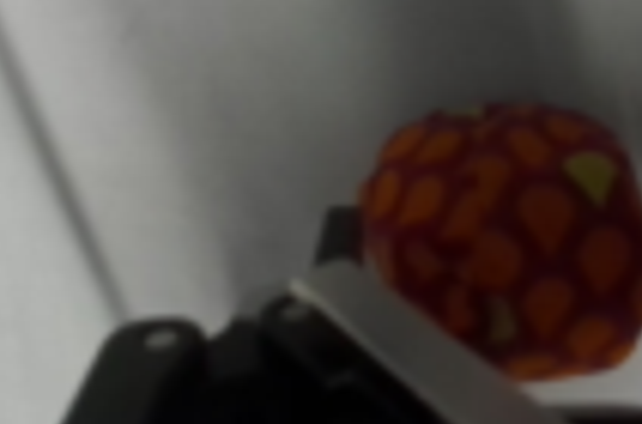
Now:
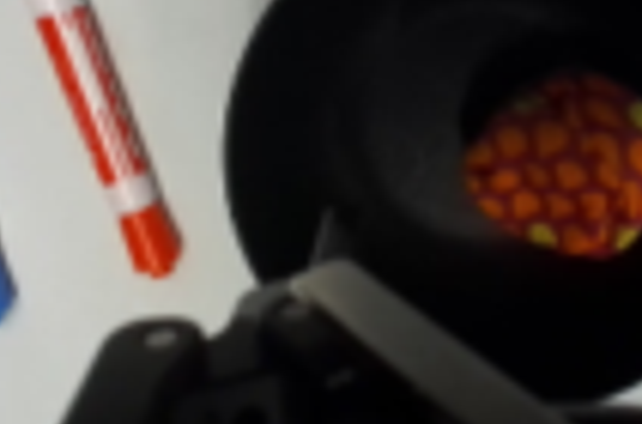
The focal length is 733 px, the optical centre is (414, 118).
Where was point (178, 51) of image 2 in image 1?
out of view
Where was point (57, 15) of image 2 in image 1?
out of view
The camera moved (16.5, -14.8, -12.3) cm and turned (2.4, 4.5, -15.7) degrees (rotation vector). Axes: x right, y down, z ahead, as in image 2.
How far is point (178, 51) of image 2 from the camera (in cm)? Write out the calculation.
In image 1: out of view, so can't triangulate
Estimated depth ≈ 28.1 cm
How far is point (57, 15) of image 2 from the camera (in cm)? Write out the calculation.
In image 1: out of view, so can't triangulate
Estimated depth ≈ 26.2 cm
